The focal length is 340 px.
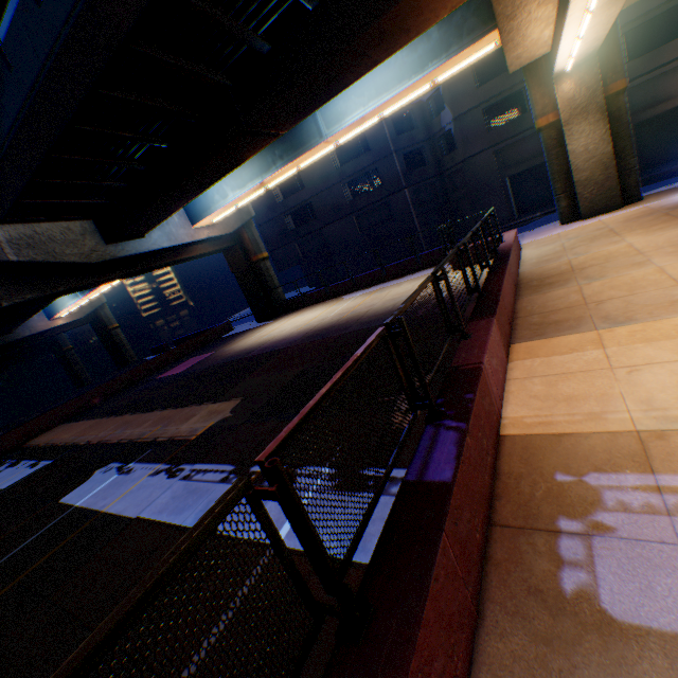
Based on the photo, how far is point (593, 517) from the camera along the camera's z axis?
3189 mm

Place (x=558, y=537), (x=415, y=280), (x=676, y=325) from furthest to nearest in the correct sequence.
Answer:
(x=415, y=280), (x=676, y=325), (x=558, y=537)

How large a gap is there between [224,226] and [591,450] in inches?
934

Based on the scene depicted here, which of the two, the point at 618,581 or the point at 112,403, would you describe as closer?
the point at 618,581

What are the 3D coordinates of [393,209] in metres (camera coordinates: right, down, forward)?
(4.90, -11.65, 30.44)

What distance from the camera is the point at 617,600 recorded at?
256 centimetres

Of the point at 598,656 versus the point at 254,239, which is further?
the point at 254,239

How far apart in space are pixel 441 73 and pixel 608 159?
8.16 meters

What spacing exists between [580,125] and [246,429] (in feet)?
59.1

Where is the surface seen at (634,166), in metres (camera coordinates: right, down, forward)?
(12.69, -7.41, 14.59)

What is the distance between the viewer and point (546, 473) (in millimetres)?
3848

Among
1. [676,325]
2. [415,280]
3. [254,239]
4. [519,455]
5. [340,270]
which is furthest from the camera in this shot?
[340,270]

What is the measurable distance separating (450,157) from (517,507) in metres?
30.4

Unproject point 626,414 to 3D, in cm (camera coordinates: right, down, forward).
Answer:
(354, 93, 417)

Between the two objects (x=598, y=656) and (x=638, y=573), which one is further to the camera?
(x=638, y=573)

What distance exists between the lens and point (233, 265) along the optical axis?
26.7m

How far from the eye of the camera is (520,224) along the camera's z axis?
82.6 feet

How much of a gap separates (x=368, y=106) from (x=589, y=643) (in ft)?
53.9

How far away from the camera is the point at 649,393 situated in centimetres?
434

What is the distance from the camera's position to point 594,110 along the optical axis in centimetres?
1410

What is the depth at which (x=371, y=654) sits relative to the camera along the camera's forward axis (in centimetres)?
200

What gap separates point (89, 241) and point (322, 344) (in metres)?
12.6

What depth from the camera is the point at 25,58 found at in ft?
30.1
